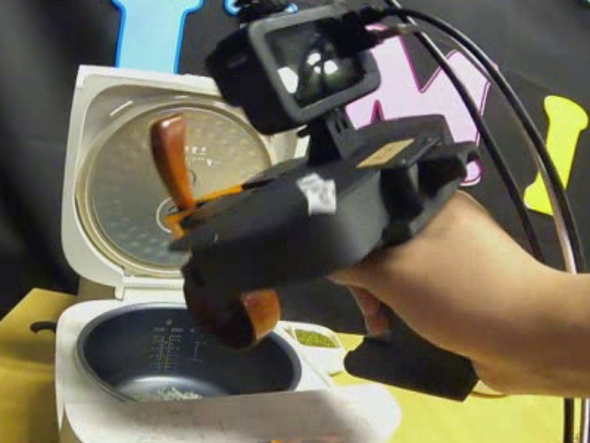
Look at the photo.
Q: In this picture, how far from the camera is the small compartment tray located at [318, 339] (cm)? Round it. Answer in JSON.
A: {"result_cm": 79}
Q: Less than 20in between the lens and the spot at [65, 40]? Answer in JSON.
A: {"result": false}
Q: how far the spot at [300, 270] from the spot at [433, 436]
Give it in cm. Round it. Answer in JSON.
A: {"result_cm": 53}
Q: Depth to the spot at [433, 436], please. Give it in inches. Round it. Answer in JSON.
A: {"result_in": 22}
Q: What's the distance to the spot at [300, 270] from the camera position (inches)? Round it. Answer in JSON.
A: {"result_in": 7}
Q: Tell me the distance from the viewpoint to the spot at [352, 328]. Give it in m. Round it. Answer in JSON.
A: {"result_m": 0.95}
